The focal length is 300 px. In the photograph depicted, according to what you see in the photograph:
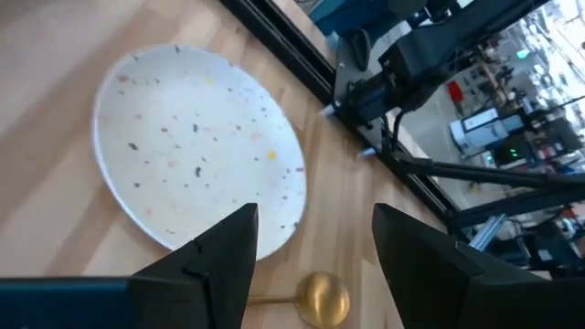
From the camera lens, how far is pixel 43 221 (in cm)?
16.7

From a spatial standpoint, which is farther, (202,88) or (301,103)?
(301,103)

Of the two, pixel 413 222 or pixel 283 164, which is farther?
pixel 283 164

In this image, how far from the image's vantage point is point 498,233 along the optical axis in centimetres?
64.8

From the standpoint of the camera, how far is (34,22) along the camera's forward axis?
0.207m

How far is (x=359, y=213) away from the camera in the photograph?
16.44 inches

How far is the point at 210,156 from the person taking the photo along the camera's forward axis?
0.272m

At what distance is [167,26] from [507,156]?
12.494 feet

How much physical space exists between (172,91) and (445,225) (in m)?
0.623

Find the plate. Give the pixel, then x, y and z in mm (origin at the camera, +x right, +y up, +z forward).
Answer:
[197,145], at (-87, 19, 266)

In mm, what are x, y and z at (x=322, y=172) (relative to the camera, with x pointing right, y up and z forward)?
(36, -6, 393)

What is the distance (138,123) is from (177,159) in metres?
0.041

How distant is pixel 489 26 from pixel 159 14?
0.399 m

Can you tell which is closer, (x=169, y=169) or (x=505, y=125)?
(x=169, y=169)

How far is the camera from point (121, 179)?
0.679 ft

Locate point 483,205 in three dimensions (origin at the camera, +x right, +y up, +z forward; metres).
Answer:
(0.398, -0.080, 0.619)

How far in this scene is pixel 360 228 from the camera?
404 millimetres

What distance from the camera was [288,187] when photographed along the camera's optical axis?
0.327 meters
